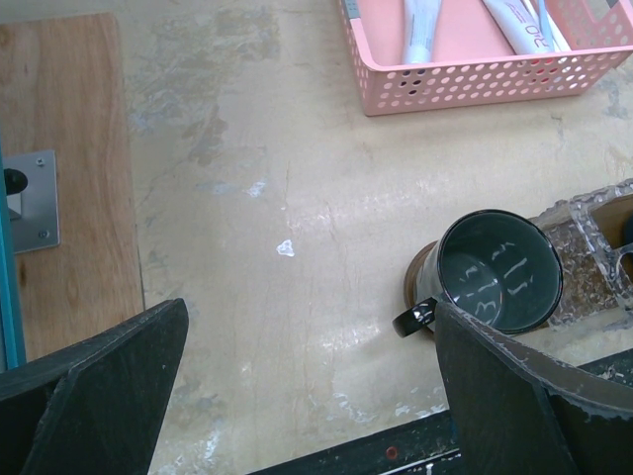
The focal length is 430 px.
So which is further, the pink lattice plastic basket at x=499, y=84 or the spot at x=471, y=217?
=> the pink lattice plastic basket at x=499, y=84
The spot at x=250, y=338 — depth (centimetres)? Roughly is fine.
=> around 38 centimetres
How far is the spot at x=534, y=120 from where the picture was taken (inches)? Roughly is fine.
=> around 19 inches
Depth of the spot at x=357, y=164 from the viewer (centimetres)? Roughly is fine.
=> around 45 centimetres
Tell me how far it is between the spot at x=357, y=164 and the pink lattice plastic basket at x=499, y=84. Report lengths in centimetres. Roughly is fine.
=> around 17 centimetres
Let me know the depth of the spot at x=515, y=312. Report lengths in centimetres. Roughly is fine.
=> around 32 centimetres
